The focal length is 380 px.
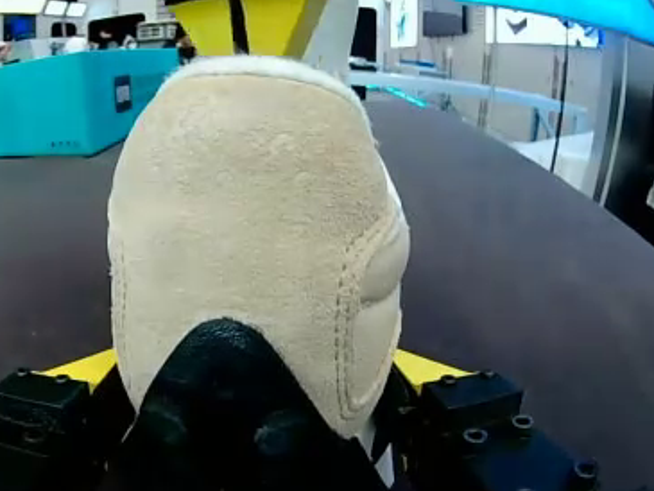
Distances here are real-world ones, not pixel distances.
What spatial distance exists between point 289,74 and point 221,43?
4.1 centimetres

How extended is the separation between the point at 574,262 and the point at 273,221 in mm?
283

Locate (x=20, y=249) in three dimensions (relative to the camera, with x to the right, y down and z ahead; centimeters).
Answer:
(-21.3, 0.9, 20.4)

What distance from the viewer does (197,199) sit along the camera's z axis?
0.209 ft

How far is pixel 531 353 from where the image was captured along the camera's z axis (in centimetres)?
17.1

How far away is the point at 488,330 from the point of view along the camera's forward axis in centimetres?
18.7

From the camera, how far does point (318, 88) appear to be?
6.4cm

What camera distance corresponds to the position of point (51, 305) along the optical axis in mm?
164

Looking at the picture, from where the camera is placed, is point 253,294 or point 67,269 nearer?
point 253,294

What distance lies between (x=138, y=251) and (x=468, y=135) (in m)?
0.704

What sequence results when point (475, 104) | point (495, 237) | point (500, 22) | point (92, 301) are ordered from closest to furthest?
point (92, 301)
point (495, 237)
point (500, 22)
point (475, 104)

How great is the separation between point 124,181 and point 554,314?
0.231 m

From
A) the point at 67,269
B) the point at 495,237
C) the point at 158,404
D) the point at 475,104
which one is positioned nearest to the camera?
the point at 158,404

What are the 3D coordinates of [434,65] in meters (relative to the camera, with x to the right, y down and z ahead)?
(1.857, -2.837, 5.518)

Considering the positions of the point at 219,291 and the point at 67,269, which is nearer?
the point at 219,291

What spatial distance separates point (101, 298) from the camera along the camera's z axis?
179 millimetres

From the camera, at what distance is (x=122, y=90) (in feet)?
1.523

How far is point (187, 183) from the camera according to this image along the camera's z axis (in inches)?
2.49

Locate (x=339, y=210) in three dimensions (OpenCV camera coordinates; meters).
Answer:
(0.002, -0.006, 0.067)

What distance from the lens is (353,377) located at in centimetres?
7.2

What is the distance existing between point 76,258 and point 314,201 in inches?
8.39

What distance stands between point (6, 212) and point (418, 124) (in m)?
0.684
